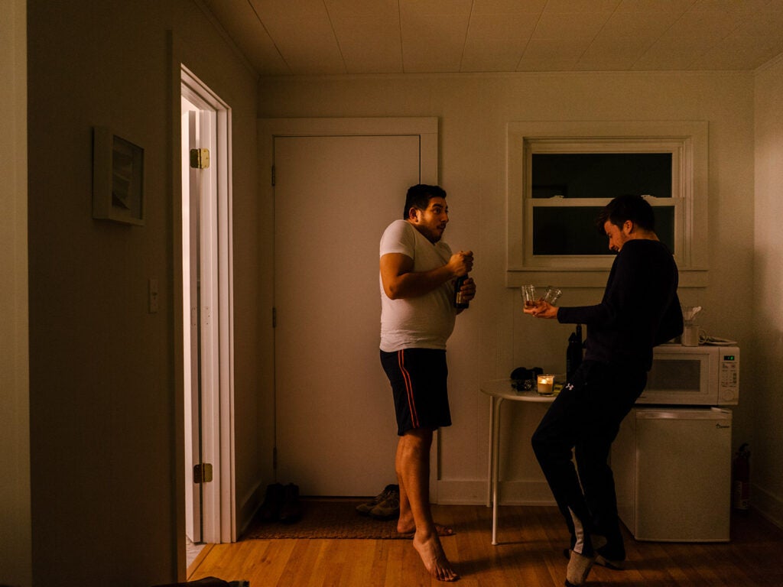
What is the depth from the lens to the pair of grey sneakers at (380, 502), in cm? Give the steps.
Edges: (355, 507), (399, 507)
Real size across the line of sight ≈ 23.6 cm
Size in pixels = 399 − 355 = 44 px
Focal length ≈ 560 px
Depth = focal length × real size / size in pixels = 560 × 23.6 / 44 = 300.4 cm
